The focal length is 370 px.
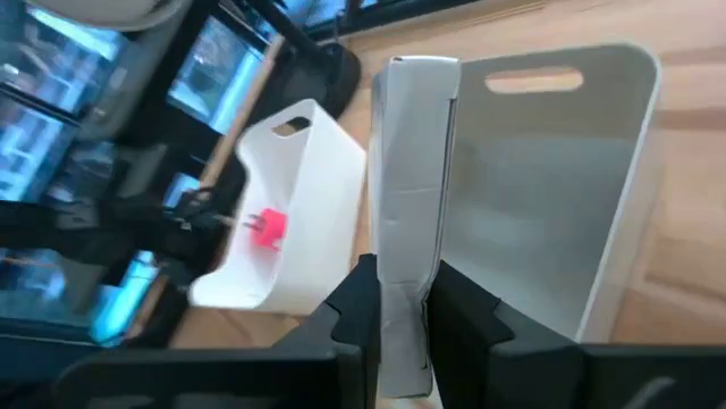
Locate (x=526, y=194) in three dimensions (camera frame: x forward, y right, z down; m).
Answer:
(0.256, 0.111, -0.008)

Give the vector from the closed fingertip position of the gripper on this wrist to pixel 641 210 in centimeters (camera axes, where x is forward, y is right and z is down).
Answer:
(7.2, 12.5, -1.6)

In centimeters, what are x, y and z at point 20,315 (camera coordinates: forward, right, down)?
(237.4, -227.3, 71.4)

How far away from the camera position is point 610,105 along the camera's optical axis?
20.1 centimetres

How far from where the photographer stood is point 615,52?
0.169 meters

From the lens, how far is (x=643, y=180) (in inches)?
6.43

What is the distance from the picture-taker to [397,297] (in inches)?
3.27

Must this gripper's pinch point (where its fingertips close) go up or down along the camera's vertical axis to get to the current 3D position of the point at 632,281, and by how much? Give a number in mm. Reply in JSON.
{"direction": "down", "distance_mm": 22}

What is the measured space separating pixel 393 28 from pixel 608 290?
1.318 feet

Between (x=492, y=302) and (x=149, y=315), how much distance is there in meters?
0.620

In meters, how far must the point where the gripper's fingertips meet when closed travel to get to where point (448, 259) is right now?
0.175

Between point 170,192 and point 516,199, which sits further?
point 170,192

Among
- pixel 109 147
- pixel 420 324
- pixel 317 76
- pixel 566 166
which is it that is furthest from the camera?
pixel 109 147

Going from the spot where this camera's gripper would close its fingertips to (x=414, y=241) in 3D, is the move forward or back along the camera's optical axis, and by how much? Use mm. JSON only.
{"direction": "back", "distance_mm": 29}

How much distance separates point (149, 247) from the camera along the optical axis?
47.0 cm

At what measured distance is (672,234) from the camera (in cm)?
19.4

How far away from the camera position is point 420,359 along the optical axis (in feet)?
0.287

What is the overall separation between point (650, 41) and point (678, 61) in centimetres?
2.6

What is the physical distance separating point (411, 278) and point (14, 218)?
47.7 centimetres

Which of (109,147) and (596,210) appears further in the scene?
(109,147)

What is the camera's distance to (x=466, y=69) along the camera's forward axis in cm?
23.3

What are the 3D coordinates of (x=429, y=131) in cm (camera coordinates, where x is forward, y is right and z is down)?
(7.2, 1.2, -1.5)

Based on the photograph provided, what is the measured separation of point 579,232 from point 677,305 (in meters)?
0.060

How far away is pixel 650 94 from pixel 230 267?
370 millimetres

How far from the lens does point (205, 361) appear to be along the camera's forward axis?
3.5cm

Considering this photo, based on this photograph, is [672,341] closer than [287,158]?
Yes

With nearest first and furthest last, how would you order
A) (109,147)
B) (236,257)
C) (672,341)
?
(672,341) < (236,257) < (109,147)
